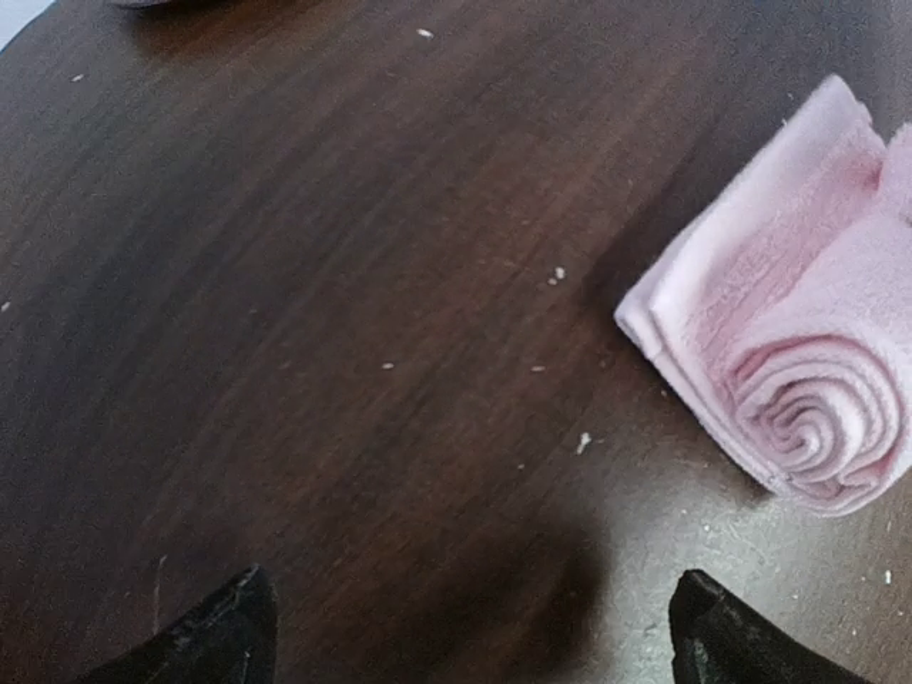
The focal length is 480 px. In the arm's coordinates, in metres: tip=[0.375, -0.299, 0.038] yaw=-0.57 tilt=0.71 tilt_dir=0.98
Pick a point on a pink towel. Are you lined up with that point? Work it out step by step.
Pink towel: pixel (818, 388)
Where the gripper would land if it went straight down: (472, 585)
Offset right in the picture ≈ 0.071 m
Offset up in the picture ≈ 0.042 m
Picture right, in the arm's axes = (cos(yaw), sin(yaw)) = (cos(-0.57), sin(-0.57)) = (0.842, -0.540)
Picture up, in the arm's axes = (-sin(yaw), cos(yaw)) = (0.540, 0.842)
Move = offset right * picture right + offset up * picture up = 0.071 * (0.842, -0.540) + 0.042 * (0.540, 0.842) = (0.082, -0.003) m
Goal = tip + move = (0.375, -0.299) + (0.082, -0.003) = (0.457, -0.302) m
Distance to move = sqrt(0.082^2 + (-0.003)^2) = 0.082 m
Lined up (within 0.02 m)? 0.082 >= 0.02, so no
